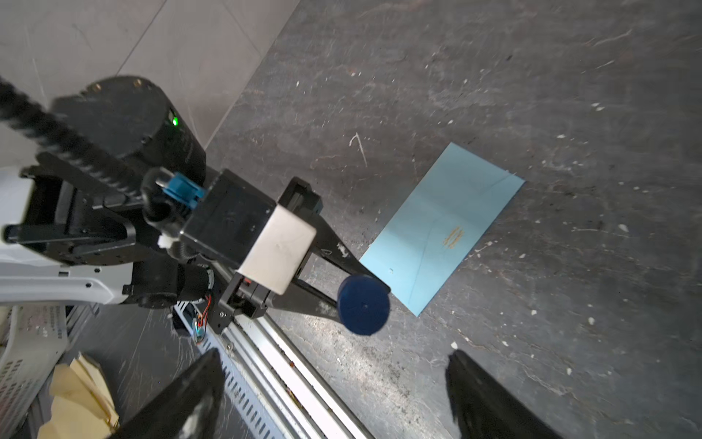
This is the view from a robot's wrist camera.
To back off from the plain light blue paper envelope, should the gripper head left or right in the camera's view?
Left.

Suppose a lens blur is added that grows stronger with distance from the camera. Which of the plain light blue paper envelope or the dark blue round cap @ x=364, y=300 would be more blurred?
The plain light blue paper envelope.

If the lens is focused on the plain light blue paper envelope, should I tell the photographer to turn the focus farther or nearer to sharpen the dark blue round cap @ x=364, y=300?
Nearer.

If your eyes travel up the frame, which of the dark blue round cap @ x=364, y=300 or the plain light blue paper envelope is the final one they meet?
The plain light blue paper envelope.

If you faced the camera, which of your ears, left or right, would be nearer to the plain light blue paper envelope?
Left.

